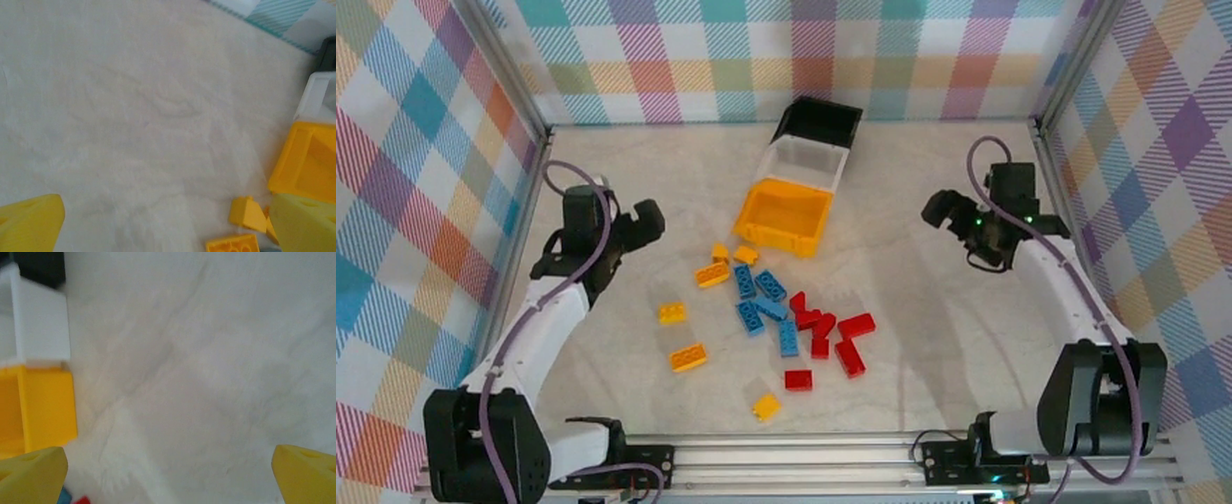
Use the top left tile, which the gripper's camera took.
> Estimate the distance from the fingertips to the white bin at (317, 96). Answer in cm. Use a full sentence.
The separation between the fingertips and the white bin at (317, 96) measures 34.9 cm.
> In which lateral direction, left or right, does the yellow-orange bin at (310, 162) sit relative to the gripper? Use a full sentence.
With respect to the fingers, the yellow-orange bin at (310, 162) is located on the right.
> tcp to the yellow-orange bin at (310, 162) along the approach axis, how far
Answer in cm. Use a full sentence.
The remaining forward travel before the fingers are even with the yellow-orange bin at (310, 162) is 19.8 cm.
